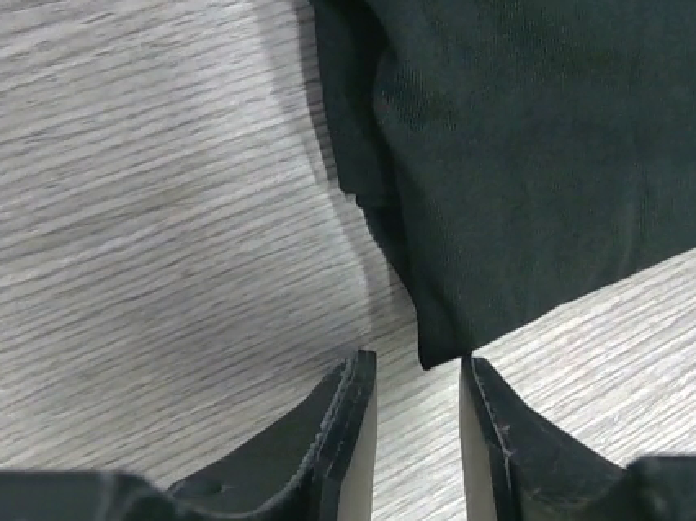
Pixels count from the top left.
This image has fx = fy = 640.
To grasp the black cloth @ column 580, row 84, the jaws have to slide right.
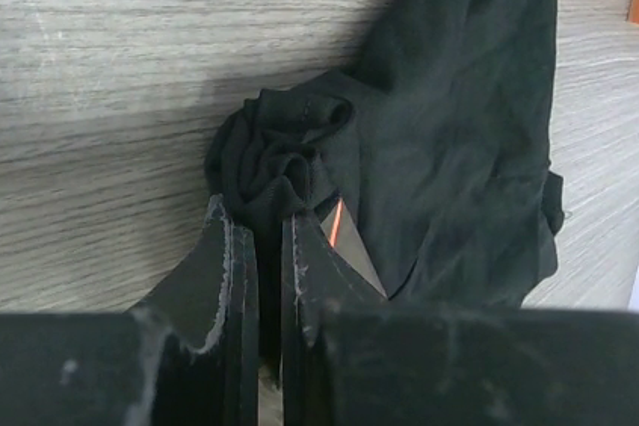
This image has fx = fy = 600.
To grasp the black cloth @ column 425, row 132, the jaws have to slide right.
